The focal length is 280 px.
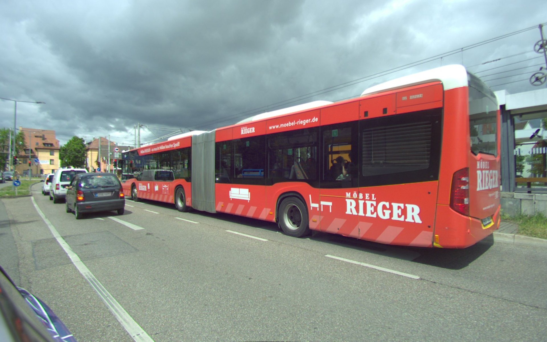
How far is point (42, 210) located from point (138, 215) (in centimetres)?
566

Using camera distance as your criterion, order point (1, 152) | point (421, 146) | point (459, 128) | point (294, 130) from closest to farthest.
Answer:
point (459, 128)
point (421, 146)
point (294, 130)
point (1, 152)

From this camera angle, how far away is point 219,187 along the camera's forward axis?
341 inches

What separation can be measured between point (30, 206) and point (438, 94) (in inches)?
709

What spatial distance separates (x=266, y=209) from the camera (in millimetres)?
7026

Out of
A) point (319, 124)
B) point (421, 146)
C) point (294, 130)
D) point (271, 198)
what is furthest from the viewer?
point (271, 198)

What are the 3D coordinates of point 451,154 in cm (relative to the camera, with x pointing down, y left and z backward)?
(-21, -259, -405)

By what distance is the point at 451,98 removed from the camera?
13.3 ft

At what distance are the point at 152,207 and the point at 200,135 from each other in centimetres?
508

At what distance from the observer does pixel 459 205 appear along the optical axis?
3.98 m

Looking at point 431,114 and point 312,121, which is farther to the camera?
point 312,121

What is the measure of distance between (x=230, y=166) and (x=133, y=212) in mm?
5140

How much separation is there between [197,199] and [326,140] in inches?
187

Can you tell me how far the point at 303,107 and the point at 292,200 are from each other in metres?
2.07

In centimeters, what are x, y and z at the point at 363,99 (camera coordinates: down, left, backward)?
(-122, -170, -510)

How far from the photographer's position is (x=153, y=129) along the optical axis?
106 feet

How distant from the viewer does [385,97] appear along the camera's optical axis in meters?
4.78

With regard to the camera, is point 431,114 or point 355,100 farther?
point 355,100

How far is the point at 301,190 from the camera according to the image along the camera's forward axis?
6.18 m

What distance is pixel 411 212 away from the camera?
4454 mm

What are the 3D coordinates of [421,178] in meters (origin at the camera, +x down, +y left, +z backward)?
(0.13, -2.36, -4.40)

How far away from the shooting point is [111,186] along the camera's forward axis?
34.0 ft

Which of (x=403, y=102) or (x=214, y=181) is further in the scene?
(x=214, y=181)
